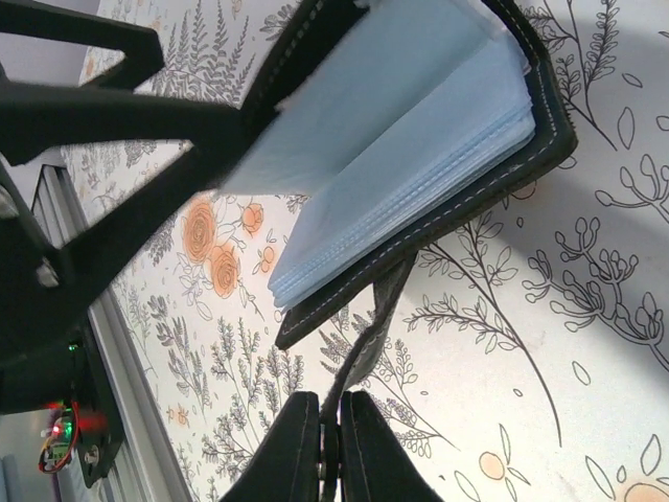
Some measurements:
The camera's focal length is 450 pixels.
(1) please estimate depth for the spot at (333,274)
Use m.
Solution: 0.121 m
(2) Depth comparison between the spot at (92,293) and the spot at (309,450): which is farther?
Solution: The spot at (92,293)
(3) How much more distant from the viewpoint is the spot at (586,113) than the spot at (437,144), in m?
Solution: 0.022 m
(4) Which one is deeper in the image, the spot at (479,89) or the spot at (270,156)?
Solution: The spot at (270,156)
